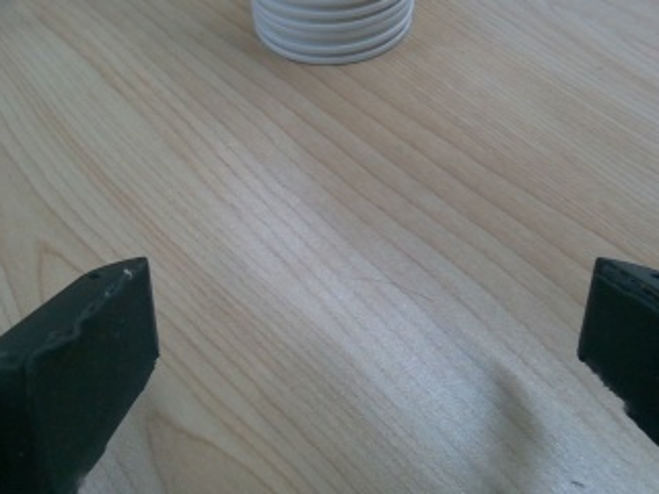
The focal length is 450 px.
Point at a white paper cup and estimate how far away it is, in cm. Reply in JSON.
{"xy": [320, 31], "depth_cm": 17.7}
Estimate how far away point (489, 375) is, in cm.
12.0
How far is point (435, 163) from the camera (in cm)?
15.9
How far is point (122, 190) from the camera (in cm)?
16.0
